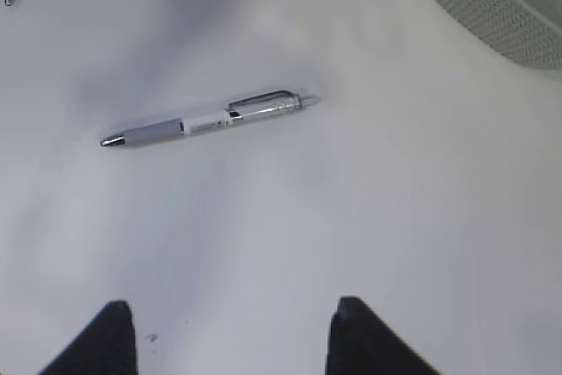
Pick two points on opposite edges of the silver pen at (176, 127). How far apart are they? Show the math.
Physical span ≈ 14.9 cm
Endpoints: (101, 145), (313, 95)
Span in the image = √((313 − 101)² + (145 − 95)²) = 218 px
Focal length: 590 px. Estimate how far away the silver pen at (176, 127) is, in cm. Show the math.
Distance from the camera = focal length × physical span ÷ span in the image = 590 × 14.9 ÷ 218 = 40.3 cm
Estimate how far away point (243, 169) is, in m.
0.403
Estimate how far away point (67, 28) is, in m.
0.403
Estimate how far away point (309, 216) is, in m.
0.403
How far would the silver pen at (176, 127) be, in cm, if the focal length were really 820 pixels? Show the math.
Distance from the camera = focal length × physical span ÷ span in the image = 820 × 14.9 ÷ 218 = 56.0 cm
